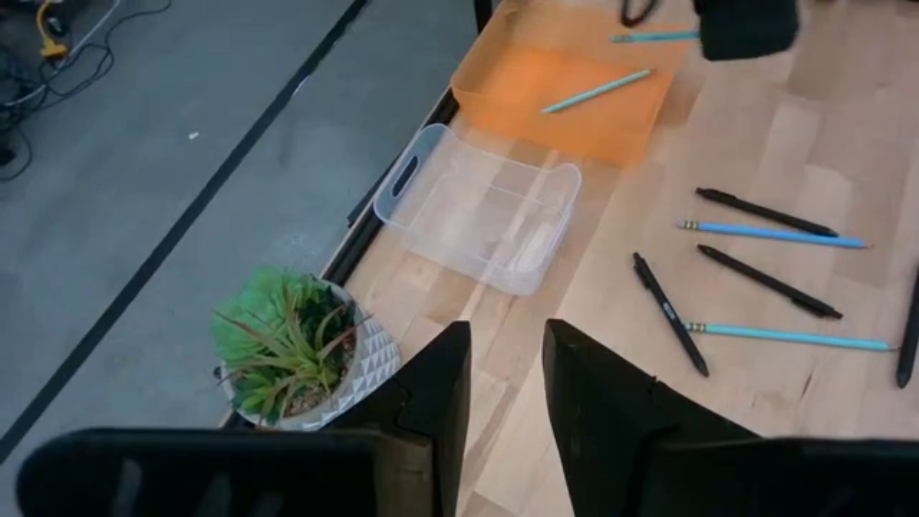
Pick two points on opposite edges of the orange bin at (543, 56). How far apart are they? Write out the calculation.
Real span ~ 25.9 cm
Opposite edges: (473, 46), (659, 105)
Apparent span = sqrt((659 - 473)**2 + (105 - 46)**2) = 195 px
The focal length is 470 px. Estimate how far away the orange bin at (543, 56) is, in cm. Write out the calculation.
Depth = focal length * real span / apparent span = 470 * 25.9 / 195 = 62.4 cm
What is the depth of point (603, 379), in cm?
7.4
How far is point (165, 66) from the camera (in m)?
2.185
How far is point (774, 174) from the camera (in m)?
0.532
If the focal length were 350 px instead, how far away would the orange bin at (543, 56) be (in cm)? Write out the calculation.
Depth = focal length * real span / apparent span = 350 * 25.9 / 195 = 46.5 cm
